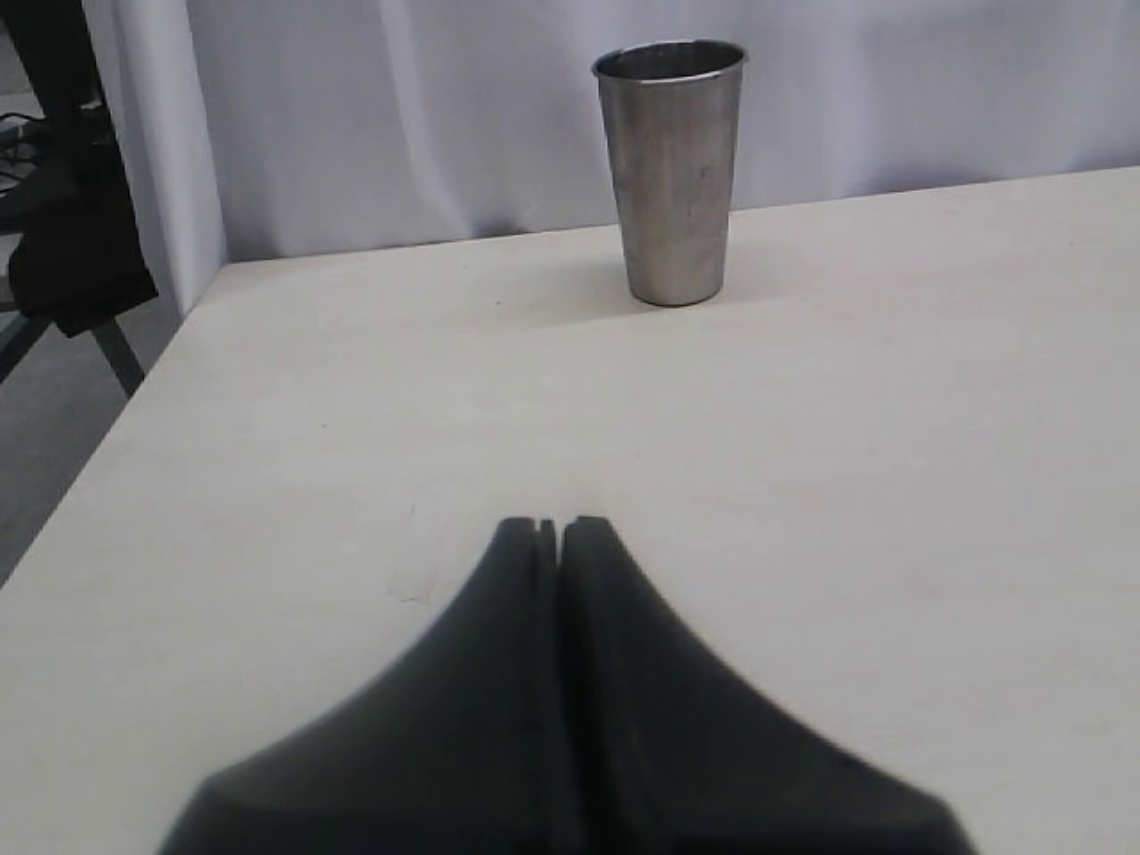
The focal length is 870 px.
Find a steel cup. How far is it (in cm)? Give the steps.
Location: (672, 170)
Edges: (665, 43), (709, 298)
Size in pixels = sqrt((709 - 665)^2 + (298 - 43)^2) = 259 px
Real size: about 16.2 cm
Distance = focal length * real size / size in pixels = 870 * 16.2 / 259 = 54.4 cm
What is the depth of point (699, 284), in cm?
54.9
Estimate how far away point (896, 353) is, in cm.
48.3
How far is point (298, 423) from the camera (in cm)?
49.0
